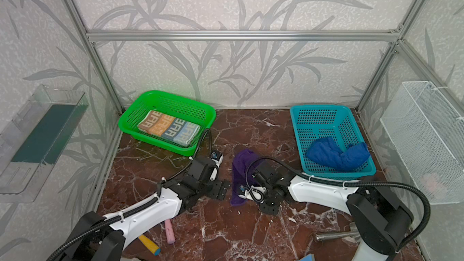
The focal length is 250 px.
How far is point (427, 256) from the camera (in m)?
0.857
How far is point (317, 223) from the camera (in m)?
0.883
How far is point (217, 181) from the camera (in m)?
0.788
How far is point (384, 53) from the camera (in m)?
1.044
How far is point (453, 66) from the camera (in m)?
0.773
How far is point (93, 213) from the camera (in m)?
0.467
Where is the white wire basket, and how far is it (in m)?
(448, 153), 0.634 m
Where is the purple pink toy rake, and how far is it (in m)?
(171, 238), 0.832 m
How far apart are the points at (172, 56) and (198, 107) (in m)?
0.242
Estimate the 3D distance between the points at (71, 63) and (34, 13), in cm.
20.1
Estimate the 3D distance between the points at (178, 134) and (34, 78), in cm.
53.6
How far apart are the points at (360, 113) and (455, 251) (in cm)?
68.9
